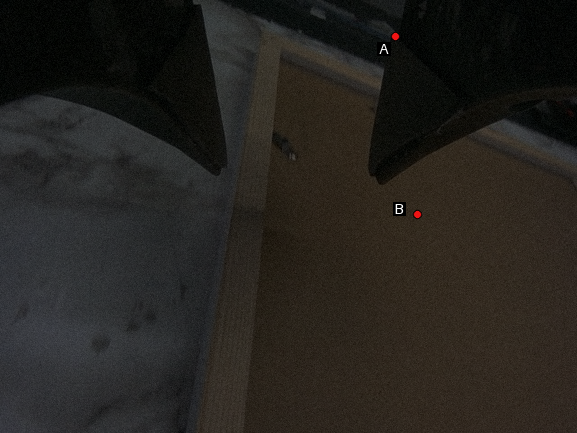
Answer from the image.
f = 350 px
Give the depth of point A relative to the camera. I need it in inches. 4.6
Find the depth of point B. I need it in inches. 9.0
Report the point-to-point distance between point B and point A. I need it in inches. 5.4
